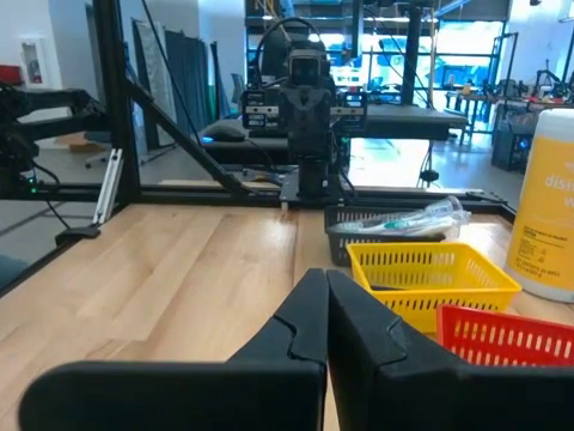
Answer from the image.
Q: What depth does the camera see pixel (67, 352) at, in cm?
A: Measured from the camera, pixel (67, 352) is 36.1 centimeters away.
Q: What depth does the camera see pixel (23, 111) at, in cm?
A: Measured from the camera, pixel (23, 111) is 75.5 centimeters away.
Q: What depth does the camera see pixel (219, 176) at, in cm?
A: Measured from the camera, pixel (219, 176) is 76.8 centimeters away.
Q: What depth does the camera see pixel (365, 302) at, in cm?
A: Measured from the camera, pixel (365, 302) is 8.2 centimeters away.
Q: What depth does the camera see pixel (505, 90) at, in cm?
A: Measured from the camera, pixel (505, 90) is 404.0 centimeters away.
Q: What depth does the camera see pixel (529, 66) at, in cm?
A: Measured from the camera, pixel (529, 66) is 415.7 centimeters away.
